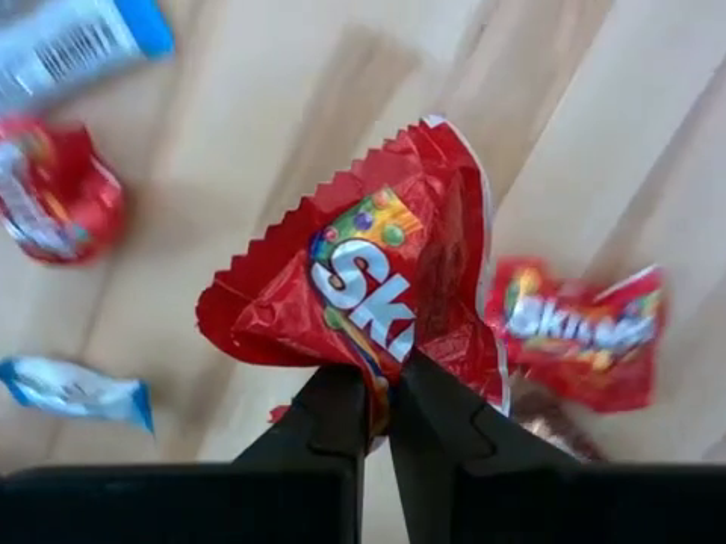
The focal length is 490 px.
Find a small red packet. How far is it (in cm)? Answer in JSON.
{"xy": [577, 330], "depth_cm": 18.4}
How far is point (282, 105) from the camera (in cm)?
19.6
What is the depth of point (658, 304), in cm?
18.8
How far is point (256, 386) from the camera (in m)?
0.232
